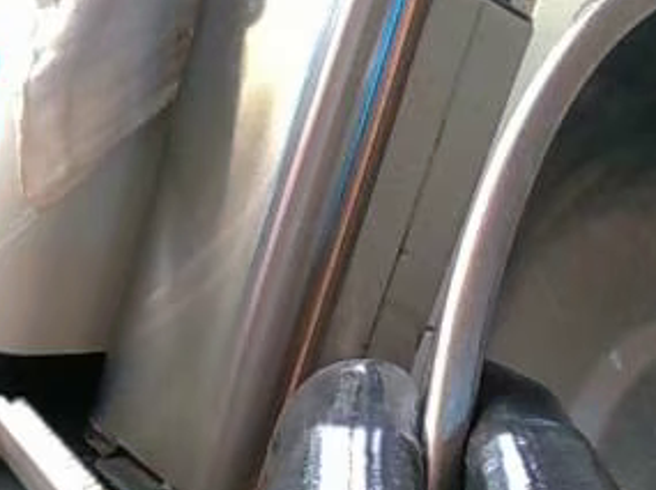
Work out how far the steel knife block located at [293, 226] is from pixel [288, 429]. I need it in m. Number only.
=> 0.267
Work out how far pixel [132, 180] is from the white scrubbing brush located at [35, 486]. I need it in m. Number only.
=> 0.132
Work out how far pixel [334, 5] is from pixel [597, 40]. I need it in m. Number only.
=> 0.246
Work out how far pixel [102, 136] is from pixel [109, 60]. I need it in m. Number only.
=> 0.030
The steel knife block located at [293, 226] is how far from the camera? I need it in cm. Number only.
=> 34.7
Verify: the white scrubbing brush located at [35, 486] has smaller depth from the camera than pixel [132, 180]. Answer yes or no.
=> Yes
